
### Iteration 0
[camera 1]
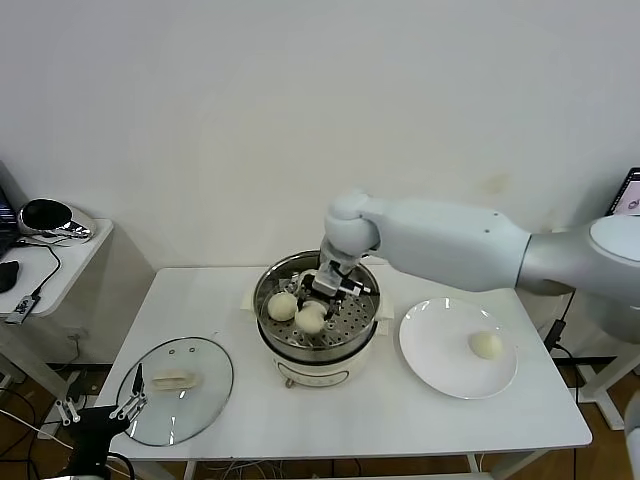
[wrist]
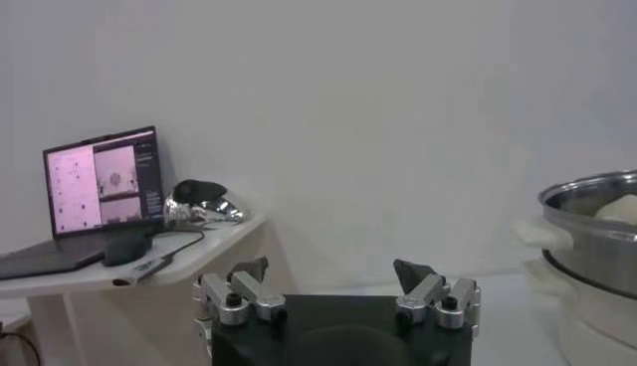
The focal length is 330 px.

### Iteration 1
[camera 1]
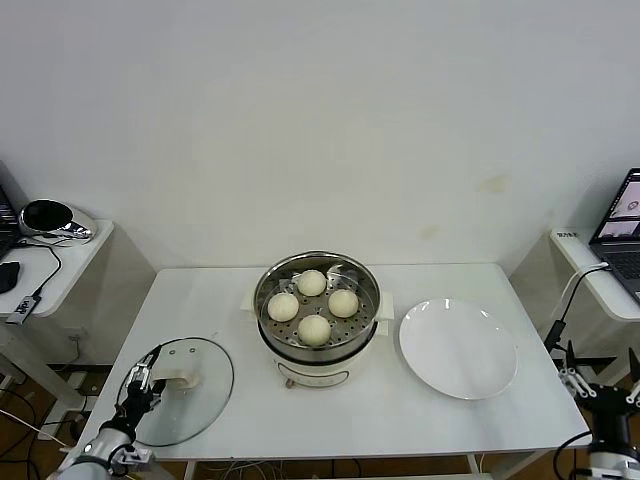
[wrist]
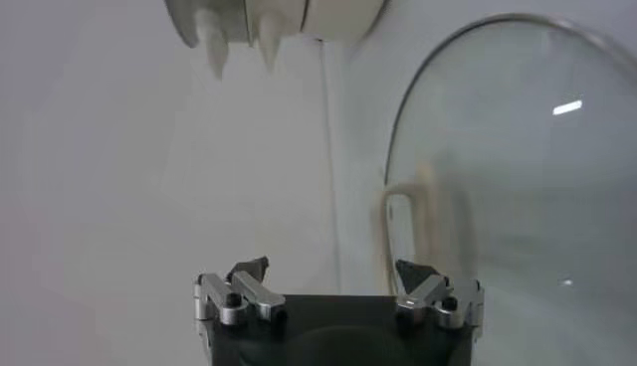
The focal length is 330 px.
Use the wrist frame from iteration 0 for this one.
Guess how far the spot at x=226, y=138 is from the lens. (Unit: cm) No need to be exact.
79 cm.
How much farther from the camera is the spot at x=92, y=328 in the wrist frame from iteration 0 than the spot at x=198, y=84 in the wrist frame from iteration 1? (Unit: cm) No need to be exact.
33 cm.
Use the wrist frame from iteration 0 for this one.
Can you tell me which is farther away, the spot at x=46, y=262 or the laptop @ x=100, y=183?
The laptop @ x=100, y=183.
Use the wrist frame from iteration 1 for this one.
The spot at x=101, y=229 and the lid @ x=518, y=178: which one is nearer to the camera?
The lid @ x=518, y=178.
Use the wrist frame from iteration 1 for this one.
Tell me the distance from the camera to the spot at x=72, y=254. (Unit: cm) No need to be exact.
59 cm.
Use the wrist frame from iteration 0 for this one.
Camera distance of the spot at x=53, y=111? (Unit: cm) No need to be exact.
89 cm.
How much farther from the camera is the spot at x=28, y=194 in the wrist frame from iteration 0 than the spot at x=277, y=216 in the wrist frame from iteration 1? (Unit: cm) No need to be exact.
29 cm.
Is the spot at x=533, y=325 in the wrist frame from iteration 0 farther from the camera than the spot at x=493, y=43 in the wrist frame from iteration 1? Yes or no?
Yes.
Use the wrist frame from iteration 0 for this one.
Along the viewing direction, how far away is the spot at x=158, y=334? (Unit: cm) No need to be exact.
92 cm.
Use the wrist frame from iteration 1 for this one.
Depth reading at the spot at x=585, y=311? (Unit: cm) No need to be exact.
17 cm.
